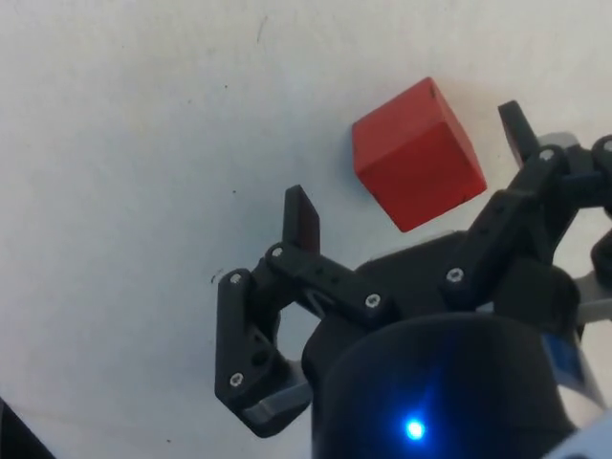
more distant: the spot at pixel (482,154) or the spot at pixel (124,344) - The spot at pixel (124,344)
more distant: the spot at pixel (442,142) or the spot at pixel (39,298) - The spot at pixel (39,298)
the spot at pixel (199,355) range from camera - 45.3 centimeters
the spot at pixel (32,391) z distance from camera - 49.2 centimeters
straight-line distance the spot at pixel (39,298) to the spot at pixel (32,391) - 11.8 centimeters
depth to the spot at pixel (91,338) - 44.4 centimeters
